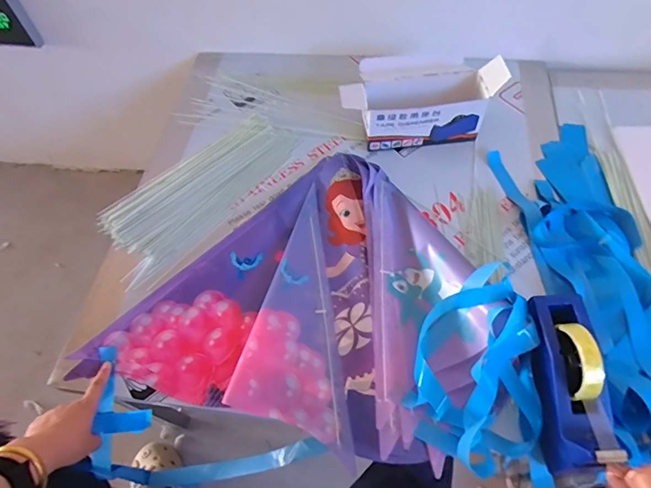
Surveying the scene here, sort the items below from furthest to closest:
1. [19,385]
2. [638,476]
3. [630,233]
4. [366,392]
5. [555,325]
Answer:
[19,385] > [630,233] > [366,392] > [555,325] > [638,476]

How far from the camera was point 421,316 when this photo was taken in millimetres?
646

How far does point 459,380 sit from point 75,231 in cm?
126.8

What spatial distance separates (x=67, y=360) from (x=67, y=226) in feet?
2.88

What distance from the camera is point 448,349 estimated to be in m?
0.61

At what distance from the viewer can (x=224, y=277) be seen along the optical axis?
0.71 metres

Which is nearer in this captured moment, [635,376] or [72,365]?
[635,376]

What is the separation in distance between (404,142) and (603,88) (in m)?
0.45

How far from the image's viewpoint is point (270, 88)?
0.98 m

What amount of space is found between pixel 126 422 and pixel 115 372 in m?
0.07

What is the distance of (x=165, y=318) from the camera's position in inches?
26.89

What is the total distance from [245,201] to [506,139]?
1.680 ft

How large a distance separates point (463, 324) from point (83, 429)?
517 millimetres

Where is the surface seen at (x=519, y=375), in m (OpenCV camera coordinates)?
(0.254, 0.172, 0.573)

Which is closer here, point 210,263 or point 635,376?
point 635,376

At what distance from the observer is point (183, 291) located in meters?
0.70

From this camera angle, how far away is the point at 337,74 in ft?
3.48

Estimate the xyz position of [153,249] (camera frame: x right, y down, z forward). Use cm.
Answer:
(-30.0, 1.0, 76.5)

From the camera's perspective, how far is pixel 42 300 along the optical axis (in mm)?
1268

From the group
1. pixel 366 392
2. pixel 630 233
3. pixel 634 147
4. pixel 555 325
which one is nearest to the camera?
pixel 555 325

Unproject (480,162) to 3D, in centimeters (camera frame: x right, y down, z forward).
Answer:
(29.0, -15.3, 82.0)

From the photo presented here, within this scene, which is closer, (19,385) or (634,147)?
(634,147)

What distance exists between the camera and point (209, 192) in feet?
2.66
